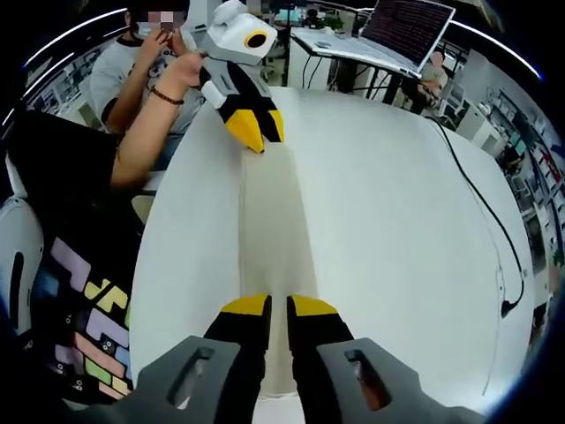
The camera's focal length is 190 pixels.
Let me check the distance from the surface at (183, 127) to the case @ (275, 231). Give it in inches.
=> approx. 22.3 inches
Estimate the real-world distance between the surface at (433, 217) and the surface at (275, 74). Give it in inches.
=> approx. 108.6 inches
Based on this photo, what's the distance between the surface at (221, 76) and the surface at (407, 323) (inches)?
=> approx. 13.2 inches
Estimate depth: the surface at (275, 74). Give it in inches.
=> approx. 83.7 inches
